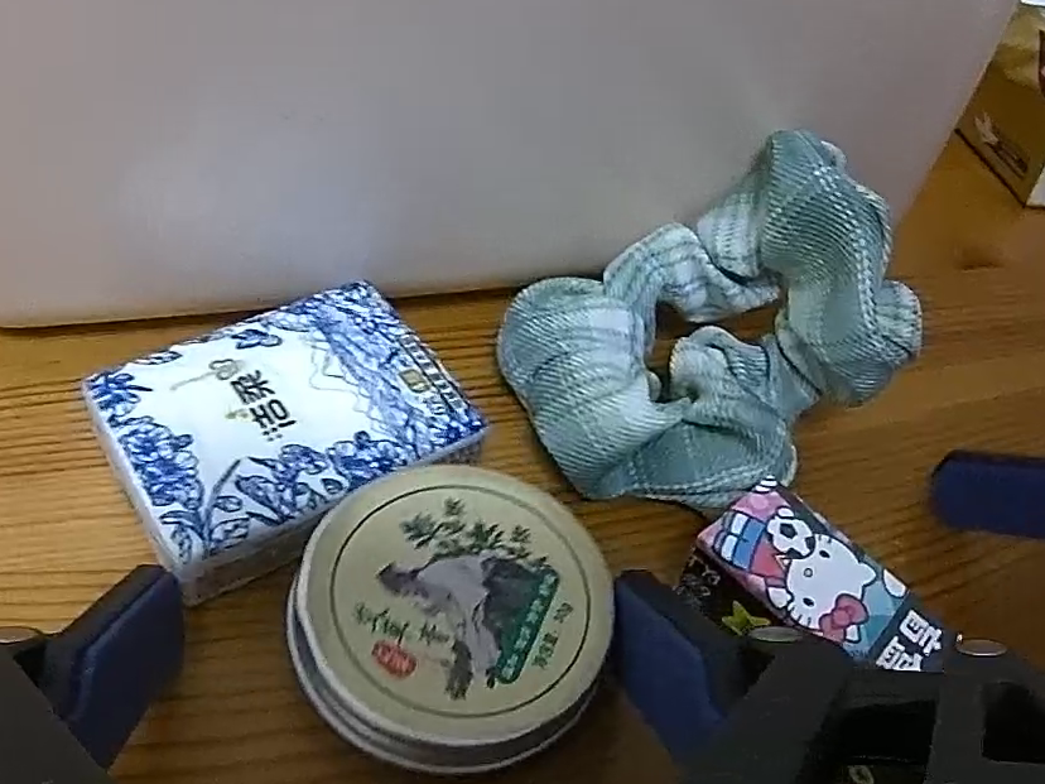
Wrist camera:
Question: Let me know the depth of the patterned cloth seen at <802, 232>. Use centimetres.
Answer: 17.3 cm

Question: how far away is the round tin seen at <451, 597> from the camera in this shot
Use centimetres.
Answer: 13.6 cm

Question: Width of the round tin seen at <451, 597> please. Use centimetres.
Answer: 4.7 cm

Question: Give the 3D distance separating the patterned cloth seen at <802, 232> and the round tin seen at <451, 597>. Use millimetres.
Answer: 101 mm

